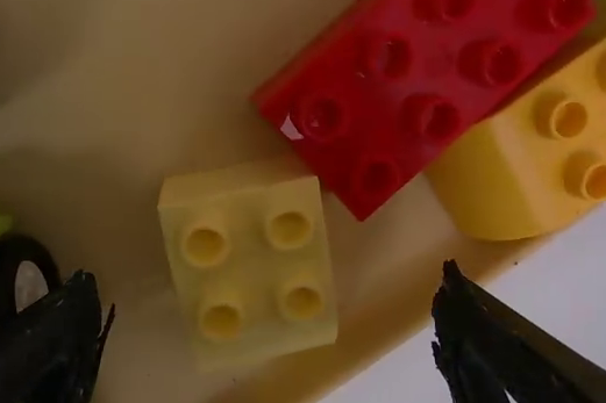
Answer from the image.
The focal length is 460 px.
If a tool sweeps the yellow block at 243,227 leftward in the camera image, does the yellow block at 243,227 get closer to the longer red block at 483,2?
no
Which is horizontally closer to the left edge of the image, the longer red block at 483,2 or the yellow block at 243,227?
the yellow block
